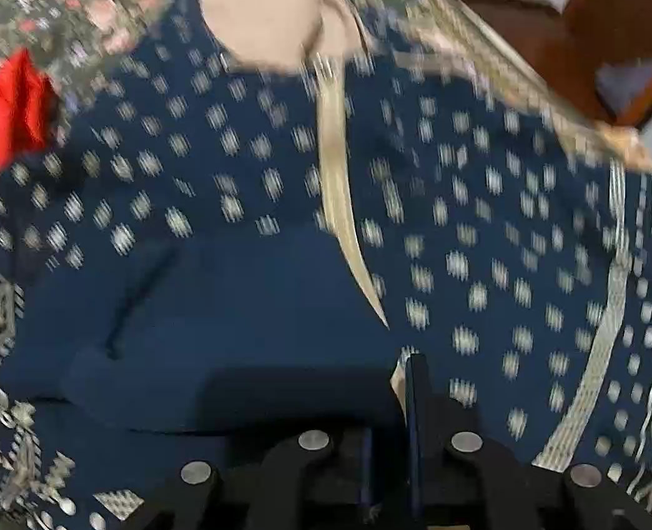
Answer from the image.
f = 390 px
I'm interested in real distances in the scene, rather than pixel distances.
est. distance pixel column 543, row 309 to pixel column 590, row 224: 8.2 cm
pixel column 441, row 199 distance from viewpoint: 20.8 cm
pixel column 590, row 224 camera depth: 20.9 cm
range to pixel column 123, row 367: 13.5 cm
